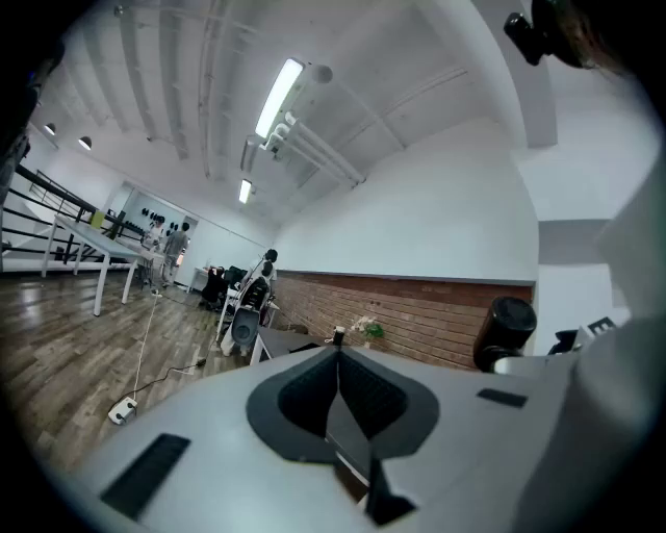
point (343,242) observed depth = 1885 millimetres
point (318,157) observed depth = 1862 millimetres
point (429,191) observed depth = 1149 millimetres
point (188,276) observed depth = 3574 millimetres
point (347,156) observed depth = 2086 millimetres
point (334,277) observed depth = 1996 millimetres
